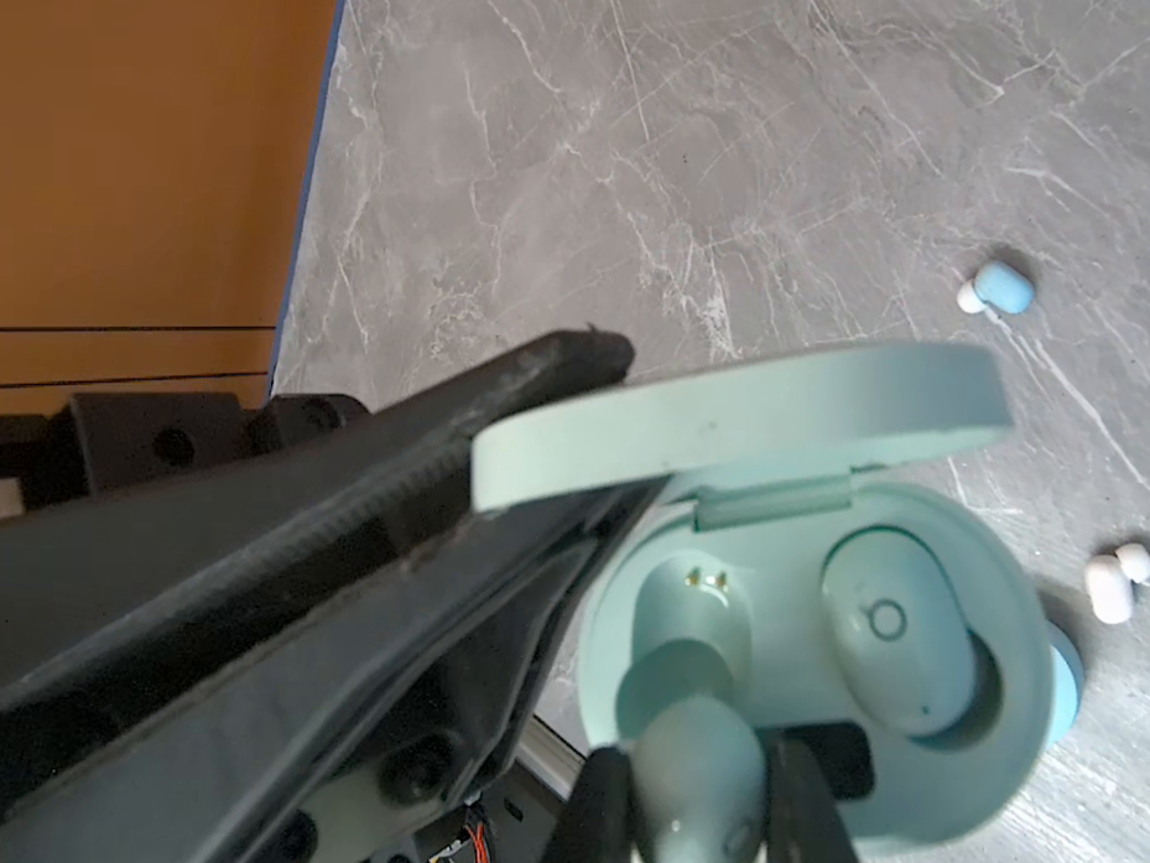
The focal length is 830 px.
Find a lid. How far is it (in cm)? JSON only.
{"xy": [821, 414], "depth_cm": 7.4}
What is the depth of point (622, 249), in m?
0.424
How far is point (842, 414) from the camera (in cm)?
7.4
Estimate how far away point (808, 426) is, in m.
0.074
